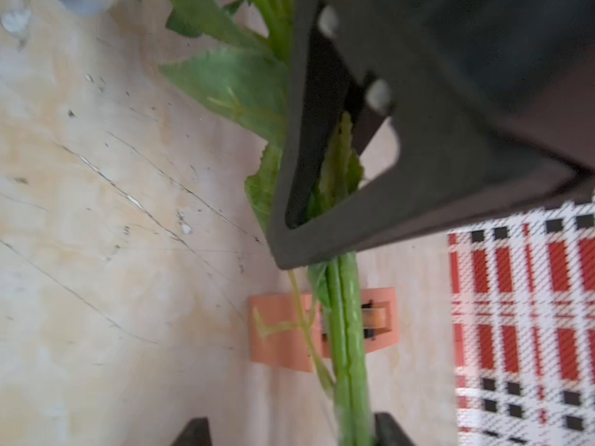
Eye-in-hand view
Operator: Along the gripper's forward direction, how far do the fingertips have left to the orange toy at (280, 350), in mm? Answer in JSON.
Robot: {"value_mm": 103}
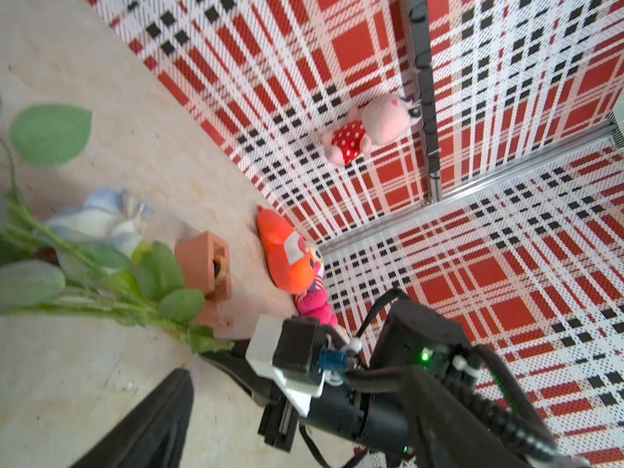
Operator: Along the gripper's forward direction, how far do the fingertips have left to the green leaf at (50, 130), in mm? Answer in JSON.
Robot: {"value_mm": 102}
